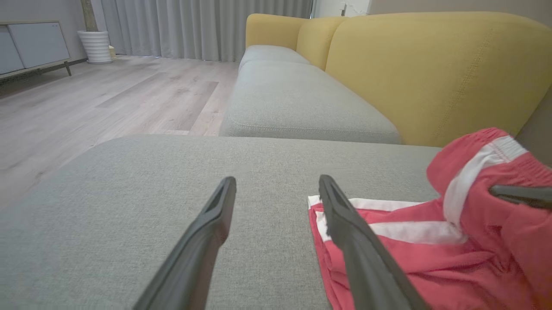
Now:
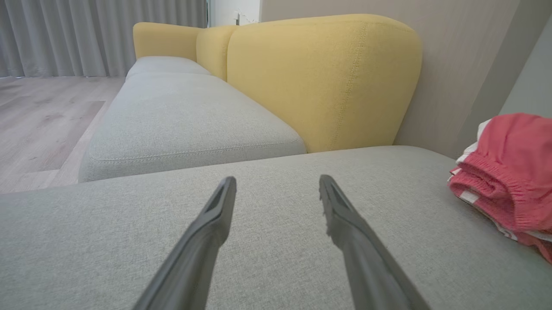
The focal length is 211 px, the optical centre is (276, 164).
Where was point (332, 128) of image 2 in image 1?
[434, 126]
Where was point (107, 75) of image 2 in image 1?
[219, 59]
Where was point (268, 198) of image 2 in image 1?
[373, 168]
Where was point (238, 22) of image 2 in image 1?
[343, 13]
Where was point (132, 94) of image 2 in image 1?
[253, 78]
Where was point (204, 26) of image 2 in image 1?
[307, 16]
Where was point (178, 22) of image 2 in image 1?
[284, 13]
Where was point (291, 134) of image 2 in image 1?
[389, 126]
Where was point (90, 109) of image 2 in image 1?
[208, 87]
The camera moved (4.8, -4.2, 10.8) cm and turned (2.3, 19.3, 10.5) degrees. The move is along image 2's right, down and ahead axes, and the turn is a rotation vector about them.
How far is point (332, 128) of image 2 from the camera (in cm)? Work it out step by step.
Match in image 1: (434, 126)
Lens distortion: small
Corrected for the turn = (434, 126) rotated by (-2.3, -19.3, -10.5) degrees = (335, 122)
Disparity in y = 122 − 128 = -6 px, too small to triangulate
Depth ≈ 60.8 cm
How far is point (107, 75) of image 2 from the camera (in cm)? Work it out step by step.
Match in image 1: (219, 59)
Lens distortion: too large to triangulate
Depth ≈ 281.4 cm
